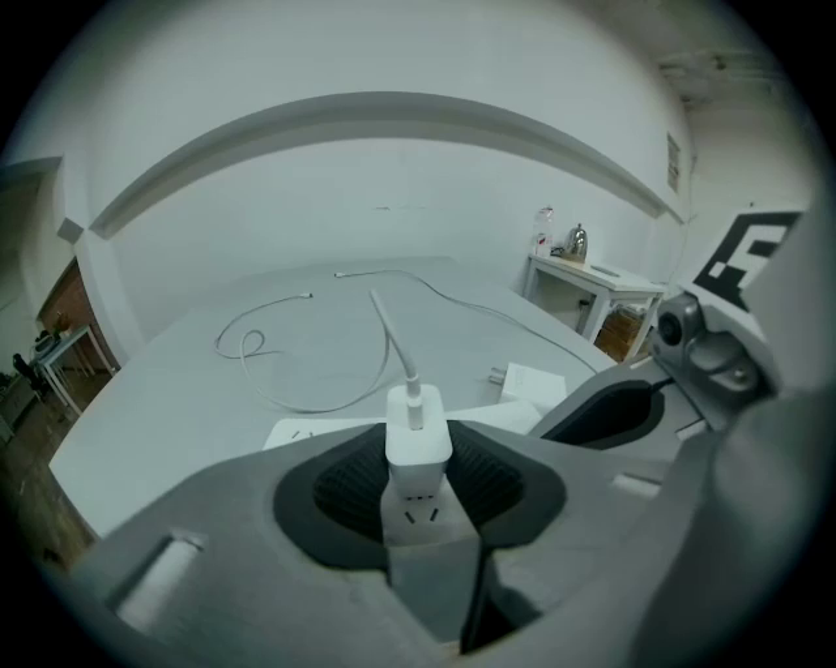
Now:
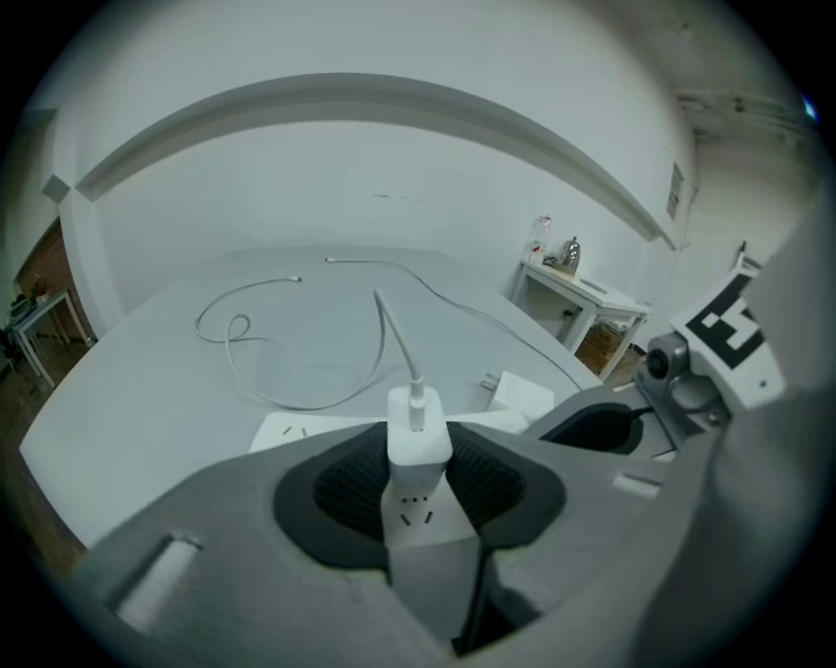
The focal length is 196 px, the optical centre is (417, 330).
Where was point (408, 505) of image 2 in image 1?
[412, 503]
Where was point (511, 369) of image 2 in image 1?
[518, 361]
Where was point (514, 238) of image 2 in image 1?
[518, 233]
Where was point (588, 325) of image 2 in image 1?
[604, 311]
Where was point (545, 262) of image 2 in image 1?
[553, 253]
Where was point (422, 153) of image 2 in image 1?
[416, 161]
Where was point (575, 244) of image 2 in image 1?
[581, 231]
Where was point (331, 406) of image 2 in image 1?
[340, 408]
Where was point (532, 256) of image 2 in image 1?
[539, 249]
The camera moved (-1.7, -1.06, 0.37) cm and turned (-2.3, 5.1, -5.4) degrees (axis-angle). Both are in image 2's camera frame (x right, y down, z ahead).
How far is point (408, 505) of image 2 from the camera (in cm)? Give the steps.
In image 1: (412, 503)
Lens distortion: too large to triangulate
Estimated depth ≈ 10.7 cm
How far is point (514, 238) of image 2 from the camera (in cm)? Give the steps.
In image 1: (518, 233)
Lens distortion: too large to triangulate
Estimated depth ≈ 101.3 cm
